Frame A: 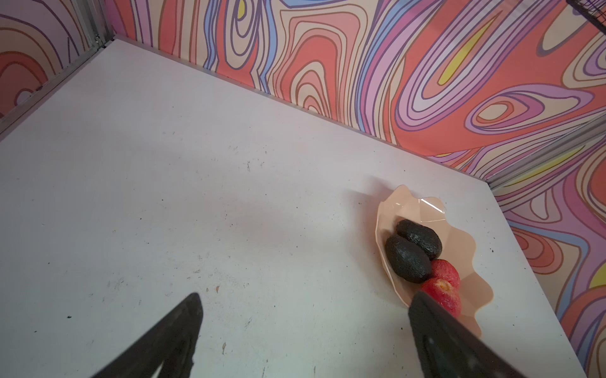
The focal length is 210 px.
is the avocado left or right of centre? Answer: right
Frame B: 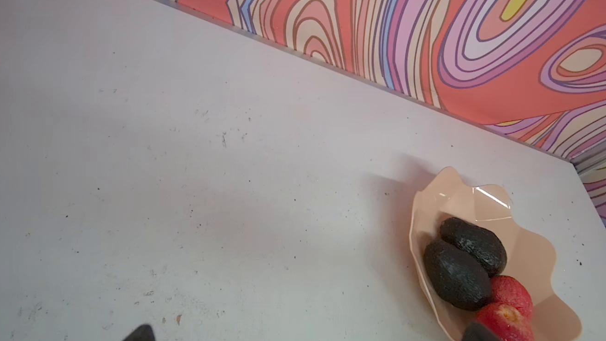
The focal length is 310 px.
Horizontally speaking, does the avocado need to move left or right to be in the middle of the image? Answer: left
